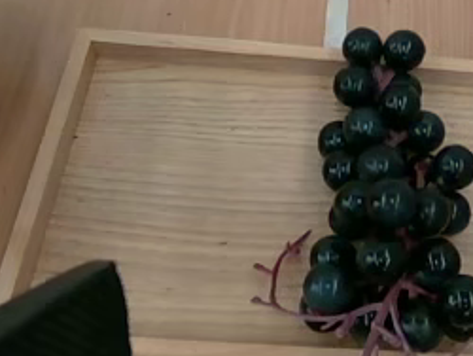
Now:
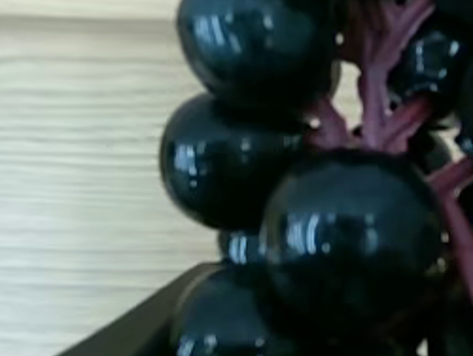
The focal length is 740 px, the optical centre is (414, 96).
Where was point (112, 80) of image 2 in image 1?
[237, 94]
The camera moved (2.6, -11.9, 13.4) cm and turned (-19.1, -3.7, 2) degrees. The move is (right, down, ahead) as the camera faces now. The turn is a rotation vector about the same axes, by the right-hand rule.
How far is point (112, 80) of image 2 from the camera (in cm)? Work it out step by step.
In image 1: (237, 94)
Lens distortion: small
With the camera's turn undone = (237, 94) rotated by (19.1, 3.7, -2) degrees = (274, -155)
Disparity in y = -155 - 80 = -235 px
Pixels from centre = -155 - 96 = -251 px
Depth = (focal length * move down - pixels from centre * move ahead) / disparity = (740 * (-11.9) - (-251) * 13.4) / (-235) = (-8806 - (-3363.4)) / (-235) = -5442.6 / (-235) = 23.2 cm
